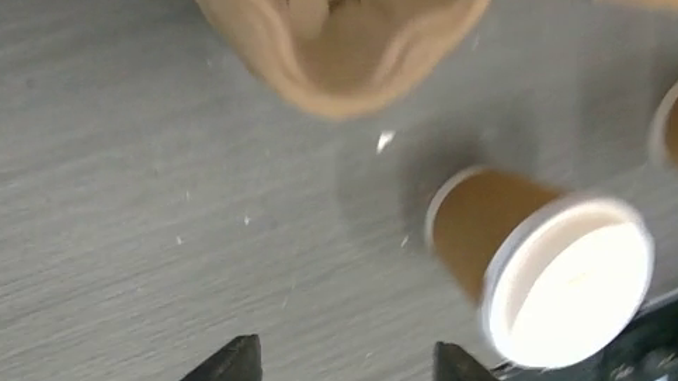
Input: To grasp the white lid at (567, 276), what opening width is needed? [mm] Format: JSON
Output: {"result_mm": 89}
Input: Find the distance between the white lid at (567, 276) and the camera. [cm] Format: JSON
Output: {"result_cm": 27.2}
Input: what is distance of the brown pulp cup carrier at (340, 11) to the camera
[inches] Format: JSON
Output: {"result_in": 9.5}
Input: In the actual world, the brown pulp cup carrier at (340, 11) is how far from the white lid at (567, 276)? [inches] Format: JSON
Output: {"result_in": 5.9}
